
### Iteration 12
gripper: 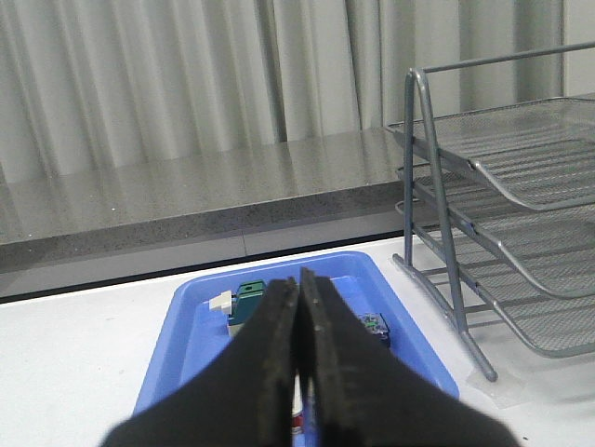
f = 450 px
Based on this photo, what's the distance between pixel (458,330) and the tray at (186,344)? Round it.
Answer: 29 cm.
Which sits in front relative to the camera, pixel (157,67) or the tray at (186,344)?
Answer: The tray at (186,344).
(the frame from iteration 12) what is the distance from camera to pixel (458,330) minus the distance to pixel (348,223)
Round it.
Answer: -29 cm.

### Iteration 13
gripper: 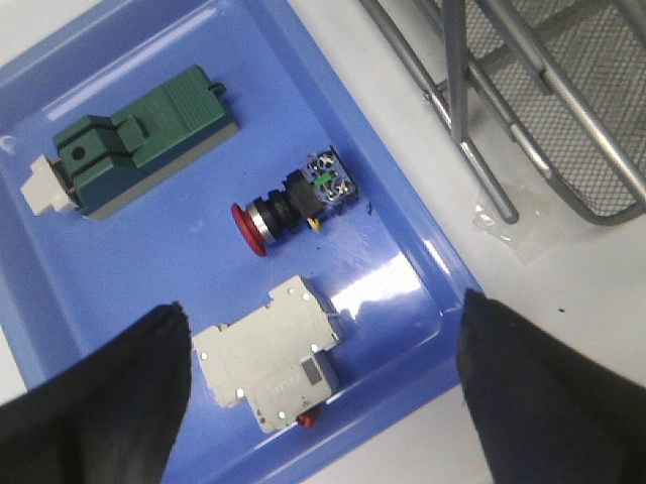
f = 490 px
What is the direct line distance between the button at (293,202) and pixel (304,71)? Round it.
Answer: 9 cm.
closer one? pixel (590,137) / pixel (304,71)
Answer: Pixel (590,137).
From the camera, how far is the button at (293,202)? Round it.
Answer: 30 cm.

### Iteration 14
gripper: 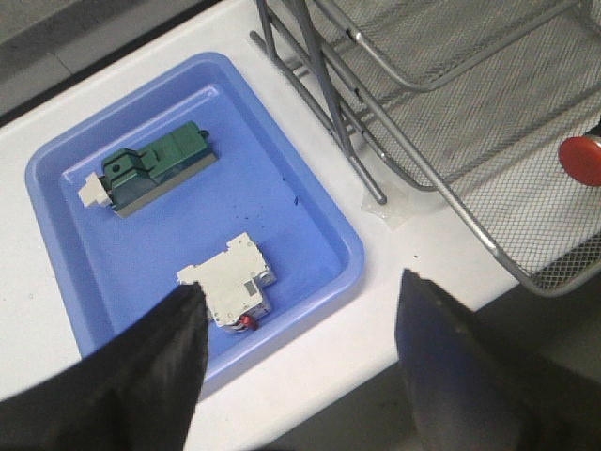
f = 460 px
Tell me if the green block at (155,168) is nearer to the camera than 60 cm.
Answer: Yes.
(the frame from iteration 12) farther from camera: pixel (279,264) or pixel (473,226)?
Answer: Pixel (279,264).

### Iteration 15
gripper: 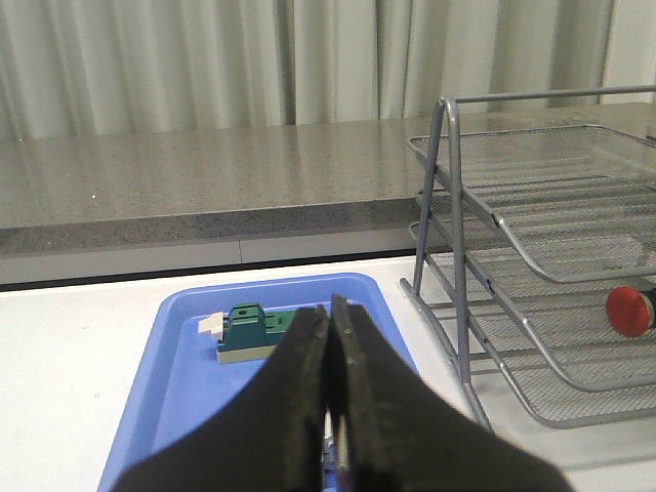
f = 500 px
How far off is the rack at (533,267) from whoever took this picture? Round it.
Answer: 36 cm.
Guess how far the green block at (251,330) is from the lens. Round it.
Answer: 52 cm.
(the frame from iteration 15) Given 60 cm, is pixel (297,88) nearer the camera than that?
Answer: No.
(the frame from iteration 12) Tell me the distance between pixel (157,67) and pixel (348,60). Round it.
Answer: 52 cm.
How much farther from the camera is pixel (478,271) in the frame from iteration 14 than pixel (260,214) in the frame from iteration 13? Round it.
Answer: 10 cm.
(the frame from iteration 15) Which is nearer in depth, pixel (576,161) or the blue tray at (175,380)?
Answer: The blue tray at (175,380).
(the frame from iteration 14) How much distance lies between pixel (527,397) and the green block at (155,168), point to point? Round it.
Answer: 45 cm.
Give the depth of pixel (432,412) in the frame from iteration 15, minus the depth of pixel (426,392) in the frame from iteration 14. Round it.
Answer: -3 cm.
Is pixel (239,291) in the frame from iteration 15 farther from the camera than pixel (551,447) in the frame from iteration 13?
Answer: Yes.
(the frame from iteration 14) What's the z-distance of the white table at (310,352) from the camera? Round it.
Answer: 39 cm.
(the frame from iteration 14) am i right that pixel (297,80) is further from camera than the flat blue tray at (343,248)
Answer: Yes.
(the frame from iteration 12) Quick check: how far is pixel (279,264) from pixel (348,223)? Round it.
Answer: 16 cm.
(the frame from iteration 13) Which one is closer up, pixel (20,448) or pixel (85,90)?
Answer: Pixel (20,448).
